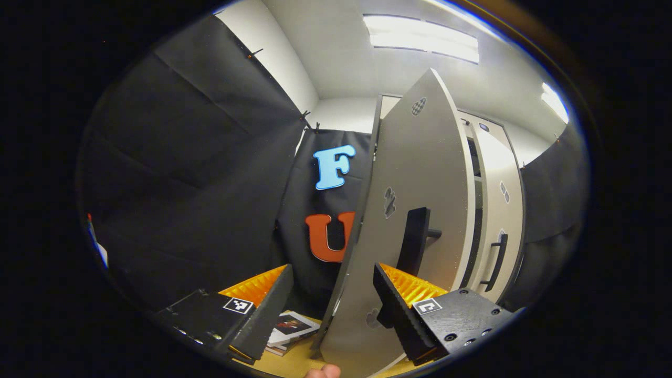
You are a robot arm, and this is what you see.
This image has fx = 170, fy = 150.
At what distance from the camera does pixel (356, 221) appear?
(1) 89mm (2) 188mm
2
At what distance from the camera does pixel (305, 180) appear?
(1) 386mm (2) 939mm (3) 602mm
3
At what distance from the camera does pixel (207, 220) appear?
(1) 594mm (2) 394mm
2
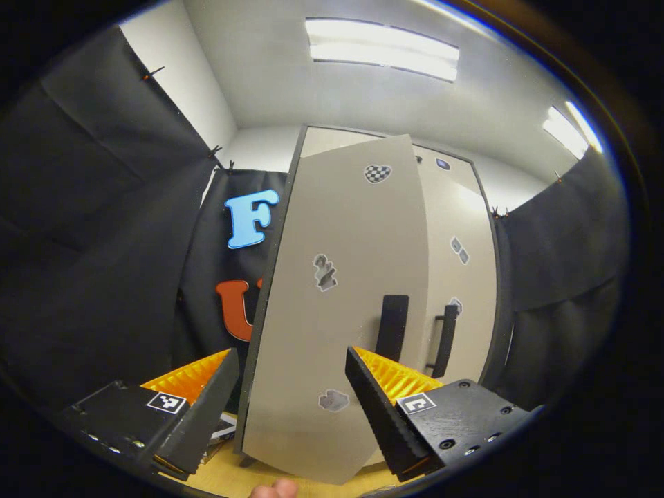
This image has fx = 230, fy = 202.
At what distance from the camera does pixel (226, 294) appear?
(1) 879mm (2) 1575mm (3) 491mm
3
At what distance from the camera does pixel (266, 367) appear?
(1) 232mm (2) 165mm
2
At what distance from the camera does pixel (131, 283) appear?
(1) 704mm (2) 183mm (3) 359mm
3
